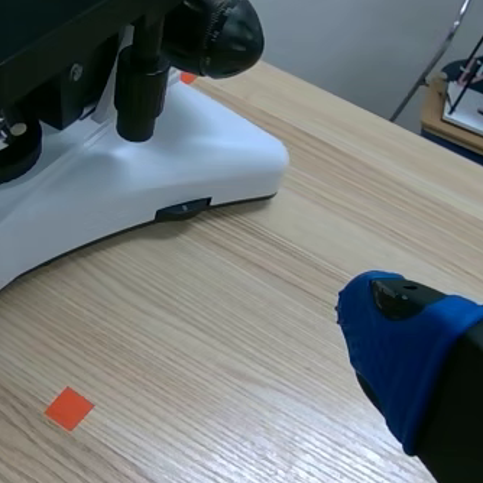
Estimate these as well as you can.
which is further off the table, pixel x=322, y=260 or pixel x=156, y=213 pixel x=156, y=213
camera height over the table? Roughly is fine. approx. 30 centimeters
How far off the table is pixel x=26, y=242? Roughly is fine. approx. 4 centimeters
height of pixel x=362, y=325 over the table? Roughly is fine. approx. 21 centimeters
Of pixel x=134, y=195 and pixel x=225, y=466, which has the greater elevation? pixel x=134, y=195
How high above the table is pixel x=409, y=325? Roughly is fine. approx. 22 centimeters
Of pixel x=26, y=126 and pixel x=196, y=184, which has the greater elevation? pixel x=26, y=126
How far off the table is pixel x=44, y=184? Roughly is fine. approx. 7 centimeters
